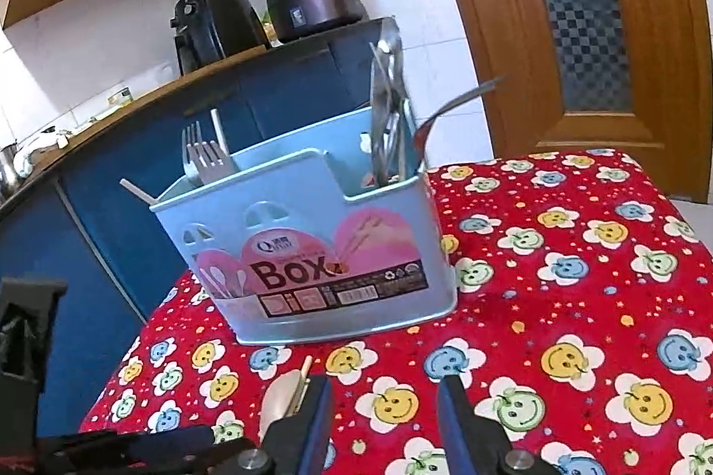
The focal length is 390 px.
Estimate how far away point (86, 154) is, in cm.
50.6
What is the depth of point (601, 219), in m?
0.301
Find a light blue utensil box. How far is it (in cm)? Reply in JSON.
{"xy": [298, 252], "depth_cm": 24.1}
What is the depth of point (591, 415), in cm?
17.9
